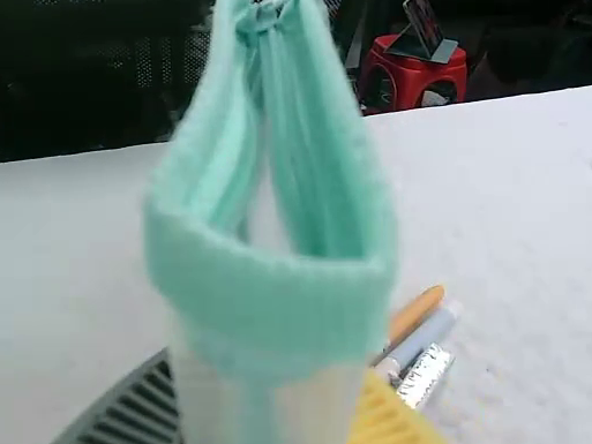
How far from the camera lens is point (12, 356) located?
0.931 ft

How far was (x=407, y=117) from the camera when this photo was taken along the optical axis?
57.1cm

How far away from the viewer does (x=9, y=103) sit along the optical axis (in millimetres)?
573

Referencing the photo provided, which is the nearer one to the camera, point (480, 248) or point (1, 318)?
point (1, 318)

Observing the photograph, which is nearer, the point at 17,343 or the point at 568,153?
the point at 17,343

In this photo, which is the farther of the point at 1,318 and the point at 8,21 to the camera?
the point at 8,21

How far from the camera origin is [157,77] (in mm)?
581

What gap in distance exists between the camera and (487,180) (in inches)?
18.88

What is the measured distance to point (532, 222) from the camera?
0.431 m

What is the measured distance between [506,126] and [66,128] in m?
0.495

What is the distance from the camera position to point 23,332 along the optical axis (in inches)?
11.71

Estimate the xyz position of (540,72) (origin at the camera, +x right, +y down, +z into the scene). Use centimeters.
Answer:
(76.7, -47.1, 167.9)

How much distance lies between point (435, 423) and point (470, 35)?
2.115m

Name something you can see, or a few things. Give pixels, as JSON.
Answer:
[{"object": "pouch", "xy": [272, 234]}]

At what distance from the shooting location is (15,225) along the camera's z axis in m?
0.372

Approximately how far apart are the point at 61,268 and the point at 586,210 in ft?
1.370

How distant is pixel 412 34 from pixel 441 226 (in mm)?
1495

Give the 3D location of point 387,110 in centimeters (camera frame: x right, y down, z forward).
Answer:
(32.6, -40.2, 188.7)
